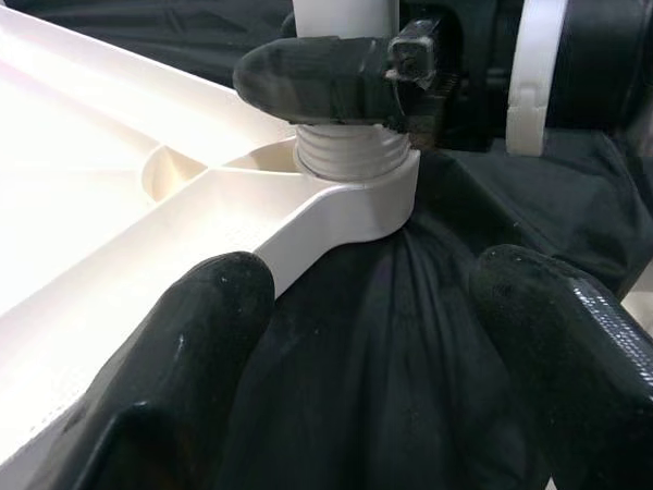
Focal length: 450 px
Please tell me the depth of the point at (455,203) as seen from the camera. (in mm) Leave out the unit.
215
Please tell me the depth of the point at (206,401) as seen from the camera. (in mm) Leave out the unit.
63
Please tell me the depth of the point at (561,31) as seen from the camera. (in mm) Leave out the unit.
102
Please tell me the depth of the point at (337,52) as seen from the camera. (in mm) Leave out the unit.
123
